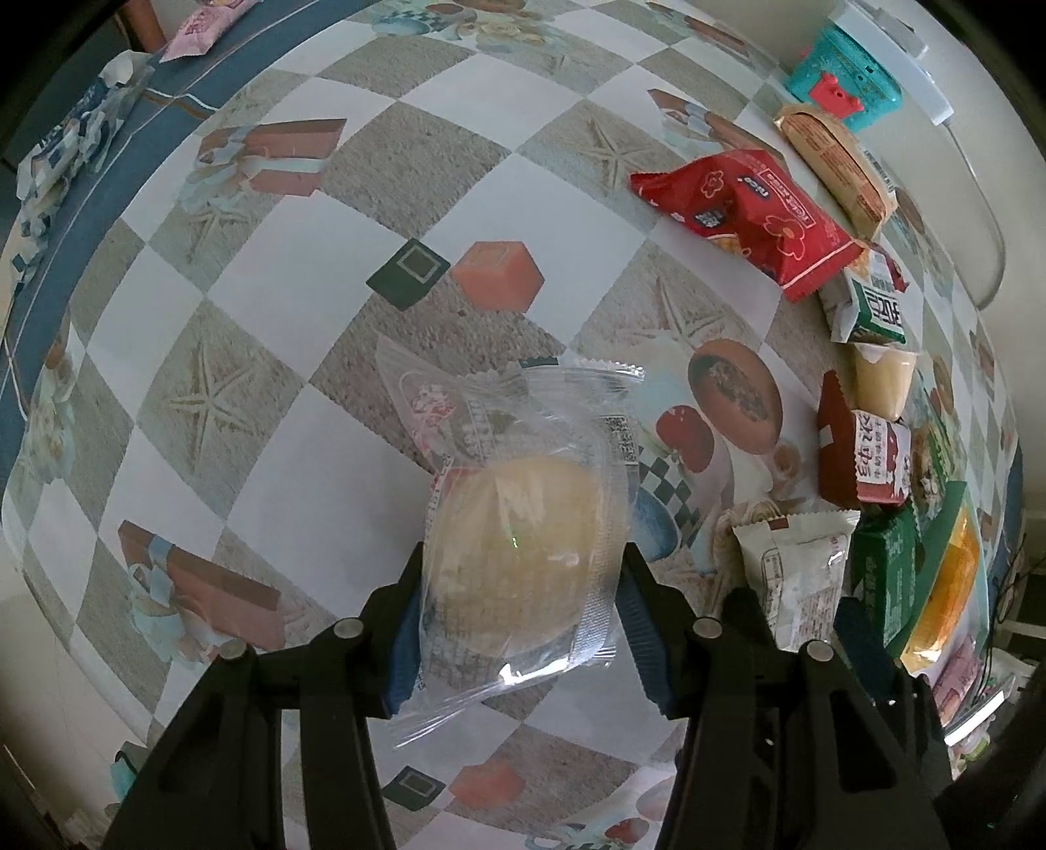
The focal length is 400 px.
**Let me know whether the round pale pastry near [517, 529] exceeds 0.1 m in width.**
Nope

